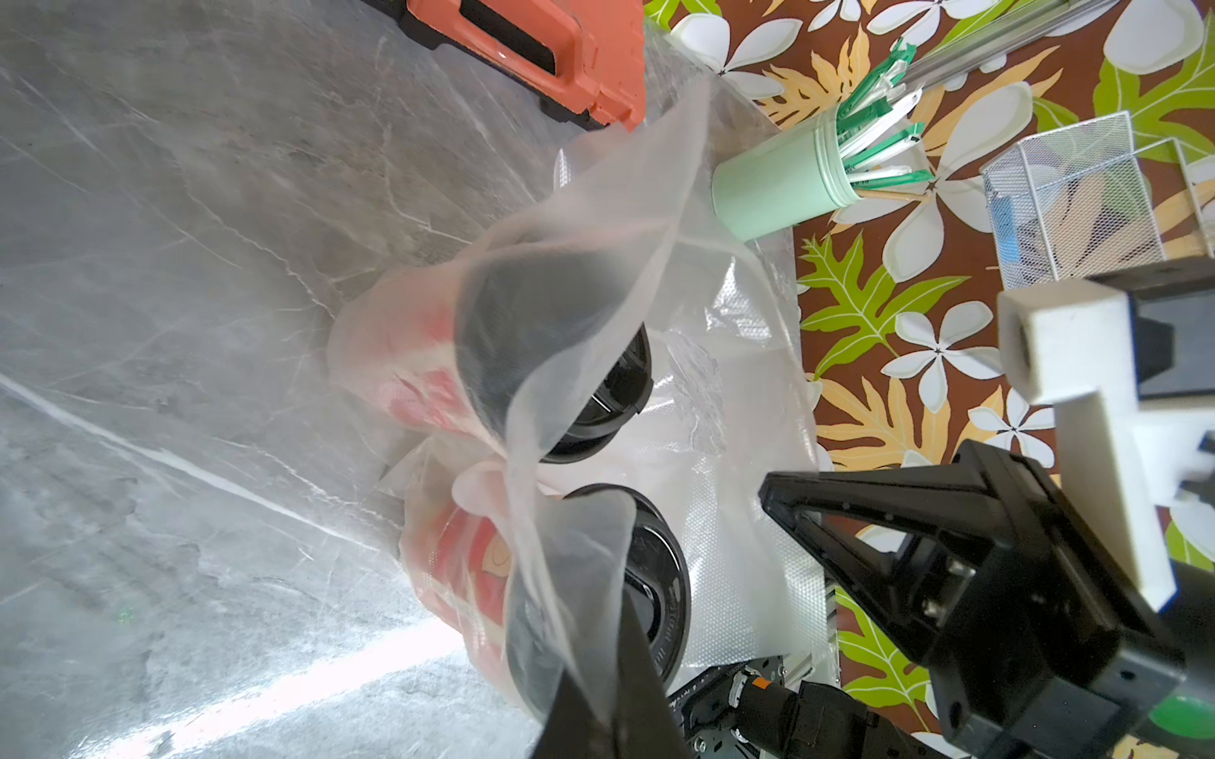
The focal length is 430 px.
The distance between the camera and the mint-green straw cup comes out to 19.8 in.
